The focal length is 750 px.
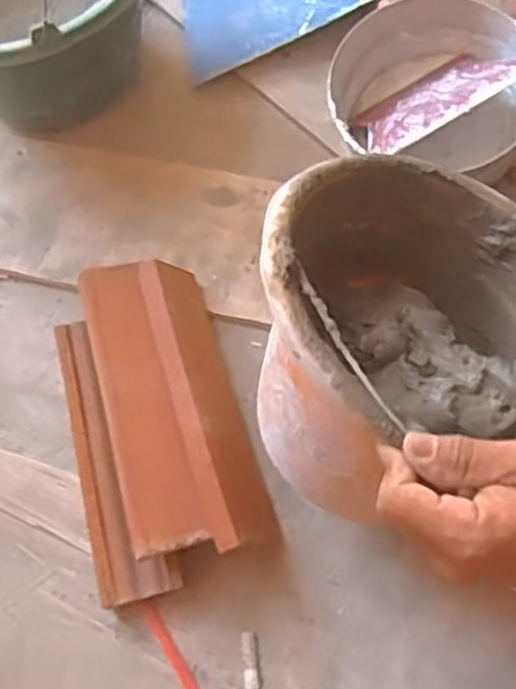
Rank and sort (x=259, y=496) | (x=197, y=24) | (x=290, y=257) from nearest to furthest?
(x=290, y=257) < (x=259, y=496) < (x=197, y=24)

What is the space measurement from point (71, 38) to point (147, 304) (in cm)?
22.1

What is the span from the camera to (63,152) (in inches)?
29.07

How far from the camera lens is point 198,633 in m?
0.589

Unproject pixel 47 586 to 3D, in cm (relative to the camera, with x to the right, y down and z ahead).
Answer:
(-16.2, 18.5, 61.1)

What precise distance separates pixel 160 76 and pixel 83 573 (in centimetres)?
48.3

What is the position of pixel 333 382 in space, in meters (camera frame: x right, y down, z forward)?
(0.040, 0.019, 0.400)

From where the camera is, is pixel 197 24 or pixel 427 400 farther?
pixel 197 24

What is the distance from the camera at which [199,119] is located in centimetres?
74.1

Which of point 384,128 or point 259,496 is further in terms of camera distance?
point 384,128

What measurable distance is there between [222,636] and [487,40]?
56.3 centimetres

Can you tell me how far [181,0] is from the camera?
786mm

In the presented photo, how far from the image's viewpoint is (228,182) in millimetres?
704

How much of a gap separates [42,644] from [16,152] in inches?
17.55

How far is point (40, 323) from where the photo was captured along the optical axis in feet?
2.265

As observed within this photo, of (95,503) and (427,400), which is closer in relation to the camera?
(427,400)

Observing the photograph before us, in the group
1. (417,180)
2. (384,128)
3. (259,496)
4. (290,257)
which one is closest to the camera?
(290,257)

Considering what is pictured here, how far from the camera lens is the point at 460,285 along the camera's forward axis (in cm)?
56.9

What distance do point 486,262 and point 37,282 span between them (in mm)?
399

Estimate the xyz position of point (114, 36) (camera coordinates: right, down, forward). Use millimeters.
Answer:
(-127, -274, 647)

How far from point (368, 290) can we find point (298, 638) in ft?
0.863

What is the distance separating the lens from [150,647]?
59.2 cm

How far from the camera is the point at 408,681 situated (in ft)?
1.854
